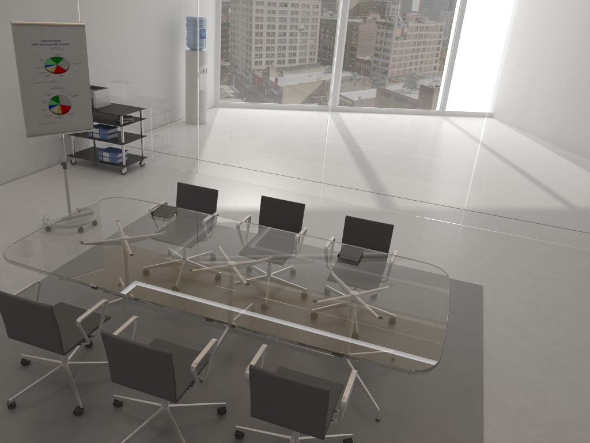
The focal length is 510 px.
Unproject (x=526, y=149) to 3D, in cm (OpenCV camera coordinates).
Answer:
(270, -83, 594)

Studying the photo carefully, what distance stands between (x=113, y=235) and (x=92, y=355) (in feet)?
2.92

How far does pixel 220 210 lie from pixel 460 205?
3.00m

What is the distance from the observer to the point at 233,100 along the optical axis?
6.90m

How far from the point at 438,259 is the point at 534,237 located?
61.6 inches

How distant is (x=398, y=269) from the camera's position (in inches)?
148

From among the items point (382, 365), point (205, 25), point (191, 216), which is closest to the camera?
point (382, 365)

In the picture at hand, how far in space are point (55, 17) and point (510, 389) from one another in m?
6.90

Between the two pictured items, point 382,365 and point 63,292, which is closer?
point 382,365

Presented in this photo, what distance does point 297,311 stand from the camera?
10.4 feet

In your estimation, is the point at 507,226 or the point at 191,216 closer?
the point at 191,216

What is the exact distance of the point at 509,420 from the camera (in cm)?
347

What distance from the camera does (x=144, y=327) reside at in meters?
4.06

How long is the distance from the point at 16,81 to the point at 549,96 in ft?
20.9

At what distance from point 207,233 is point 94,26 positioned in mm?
4699

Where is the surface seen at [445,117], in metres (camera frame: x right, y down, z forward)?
(1.79, -1.24, 6.10)

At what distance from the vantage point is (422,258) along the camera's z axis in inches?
220

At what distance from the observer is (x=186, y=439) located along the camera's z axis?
10.2ft

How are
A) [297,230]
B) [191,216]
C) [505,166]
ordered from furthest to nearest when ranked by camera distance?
[505,166] → [297,230] → [191,216]

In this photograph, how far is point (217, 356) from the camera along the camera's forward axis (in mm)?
3821

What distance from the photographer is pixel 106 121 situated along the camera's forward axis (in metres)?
7.00

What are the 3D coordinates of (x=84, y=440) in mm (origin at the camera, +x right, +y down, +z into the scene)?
(-1247, 1299, 3035)

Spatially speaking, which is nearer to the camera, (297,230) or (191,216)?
(191,216)
